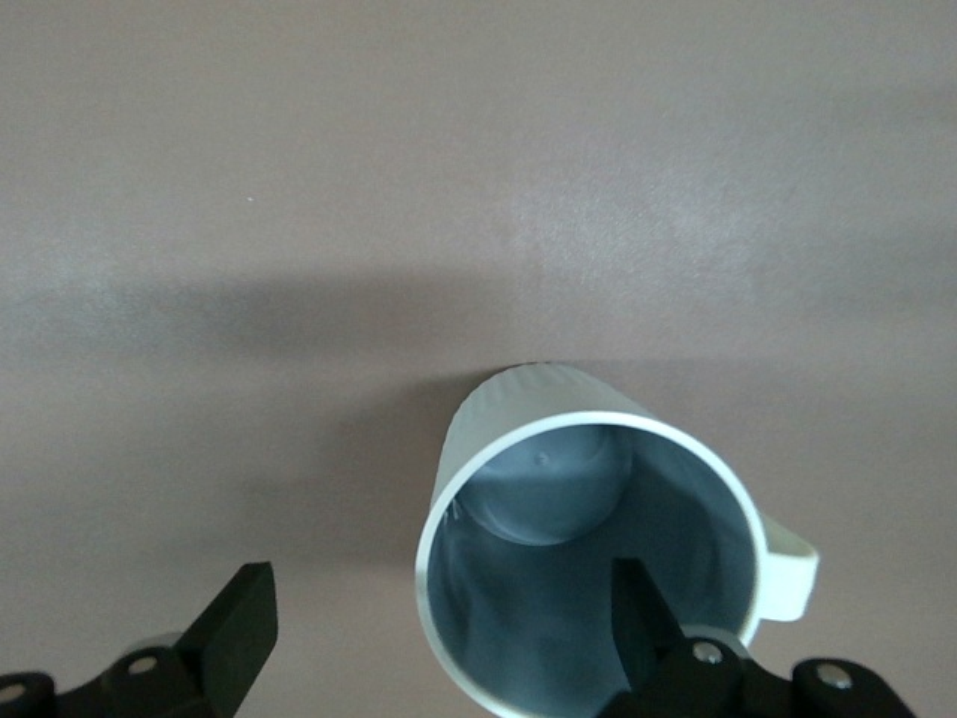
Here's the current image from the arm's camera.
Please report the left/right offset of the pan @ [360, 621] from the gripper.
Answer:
No pan visible.
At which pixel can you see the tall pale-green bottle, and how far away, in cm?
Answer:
Not found.
